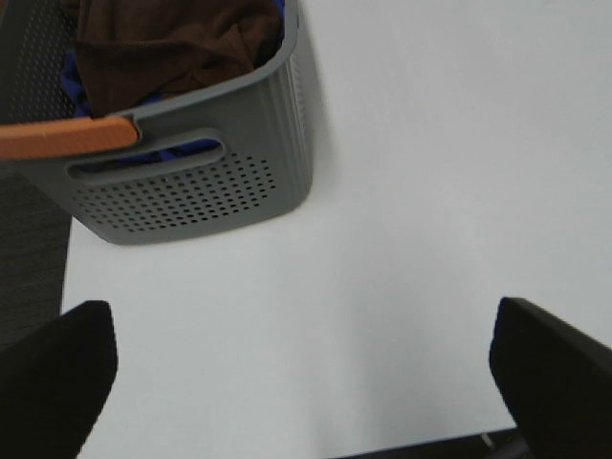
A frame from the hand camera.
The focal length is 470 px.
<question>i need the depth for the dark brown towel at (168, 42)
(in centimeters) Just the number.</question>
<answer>44.2</answer>
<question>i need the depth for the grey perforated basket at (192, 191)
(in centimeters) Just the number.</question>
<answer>40.1</answer>
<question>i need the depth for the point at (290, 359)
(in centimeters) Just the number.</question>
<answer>40.3</answer>
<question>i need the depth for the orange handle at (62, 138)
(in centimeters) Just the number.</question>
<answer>31.4</answer>
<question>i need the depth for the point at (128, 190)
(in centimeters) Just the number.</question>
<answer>38.6</answer>
